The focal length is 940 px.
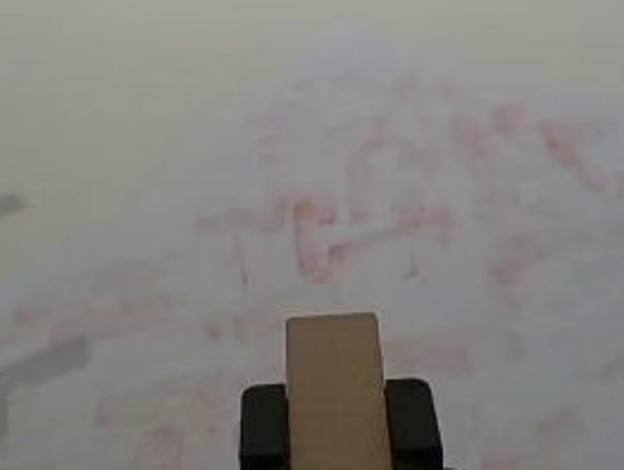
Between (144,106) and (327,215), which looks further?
(144,106)

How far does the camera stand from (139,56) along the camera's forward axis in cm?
41.2

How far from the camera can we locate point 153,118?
373 mm

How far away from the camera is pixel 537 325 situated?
27.9cm

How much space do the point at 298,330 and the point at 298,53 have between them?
0.801ft

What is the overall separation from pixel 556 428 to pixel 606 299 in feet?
0.17

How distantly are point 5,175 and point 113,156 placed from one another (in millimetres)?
40

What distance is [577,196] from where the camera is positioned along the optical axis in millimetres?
321

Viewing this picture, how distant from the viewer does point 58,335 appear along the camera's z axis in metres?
0.29

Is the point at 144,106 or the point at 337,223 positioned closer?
the point at 337,223

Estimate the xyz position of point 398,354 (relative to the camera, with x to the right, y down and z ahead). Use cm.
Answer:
(2.5, 3.4, 27.4)

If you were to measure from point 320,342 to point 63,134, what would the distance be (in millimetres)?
224

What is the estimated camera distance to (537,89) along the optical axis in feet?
1.22

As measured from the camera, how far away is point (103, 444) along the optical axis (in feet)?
0.84

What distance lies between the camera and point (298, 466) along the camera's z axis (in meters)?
0.16

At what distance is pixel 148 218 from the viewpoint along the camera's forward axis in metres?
0.33

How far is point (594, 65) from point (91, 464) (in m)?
0.25

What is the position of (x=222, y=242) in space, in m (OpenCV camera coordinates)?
(-0.030, 0.002, 0.315)

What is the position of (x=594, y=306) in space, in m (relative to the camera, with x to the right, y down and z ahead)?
(0.084, 0.021, 0.283)

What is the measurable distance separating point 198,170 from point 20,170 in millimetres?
69
